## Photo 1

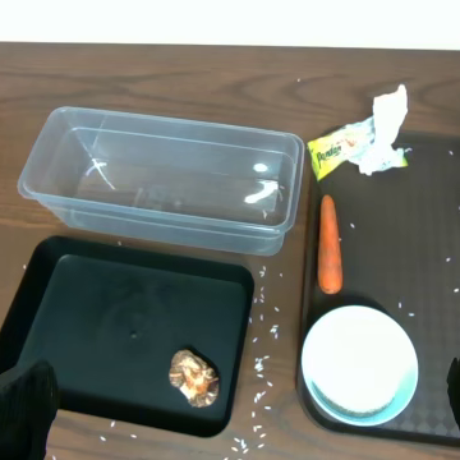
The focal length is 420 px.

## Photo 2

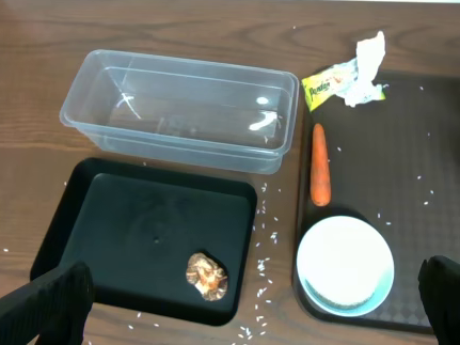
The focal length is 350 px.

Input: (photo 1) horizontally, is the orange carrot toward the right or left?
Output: right
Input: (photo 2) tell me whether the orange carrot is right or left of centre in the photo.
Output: right
